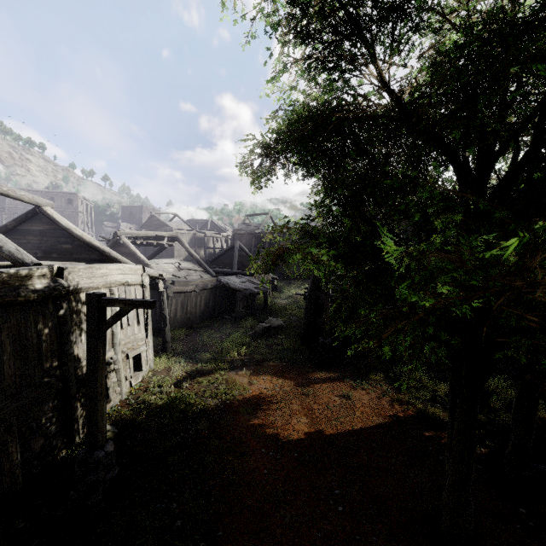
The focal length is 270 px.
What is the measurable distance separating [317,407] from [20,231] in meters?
14.8

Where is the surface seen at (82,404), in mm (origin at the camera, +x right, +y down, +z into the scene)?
(-5795, 4006, 8297)

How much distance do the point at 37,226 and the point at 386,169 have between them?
14.4 meters

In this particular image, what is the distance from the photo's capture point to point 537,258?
202 cm

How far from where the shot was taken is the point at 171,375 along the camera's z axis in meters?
12.2

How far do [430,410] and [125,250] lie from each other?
19482 millimetres

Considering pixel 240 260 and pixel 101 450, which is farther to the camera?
pixel 240 260

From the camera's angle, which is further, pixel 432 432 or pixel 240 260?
pixel 240 260

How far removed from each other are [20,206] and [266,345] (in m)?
47.1

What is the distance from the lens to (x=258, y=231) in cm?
4100

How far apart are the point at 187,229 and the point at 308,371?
40193 mm

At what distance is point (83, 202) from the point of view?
45.4 metres

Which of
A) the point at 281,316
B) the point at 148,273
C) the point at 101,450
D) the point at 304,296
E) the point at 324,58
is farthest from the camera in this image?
the point at 281,316

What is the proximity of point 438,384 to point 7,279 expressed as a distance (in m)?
14.7

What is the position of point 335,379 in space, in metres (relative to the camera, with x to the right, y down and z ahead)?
(2.87, 4.86, 12.48)

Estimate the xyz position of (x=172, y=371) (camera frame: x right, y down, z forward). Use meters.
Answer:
(-4.64, 4.56, 12.62)

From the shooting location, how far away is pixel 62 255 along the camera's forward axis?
1205 centimetres

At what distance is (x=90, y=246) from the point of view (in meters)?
12.0

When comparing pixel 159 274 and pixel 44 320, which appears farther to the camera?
pixel 159 274

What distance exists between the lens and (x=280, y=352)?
15.2 m

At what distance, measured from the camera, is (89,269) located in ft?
28.7

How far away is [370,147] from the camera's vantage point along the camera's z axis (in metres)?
6.36

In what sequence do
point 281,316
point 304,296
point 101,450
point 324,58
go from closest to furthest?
point 324,58 → point 101,450 → point 304,296 → point 281,316
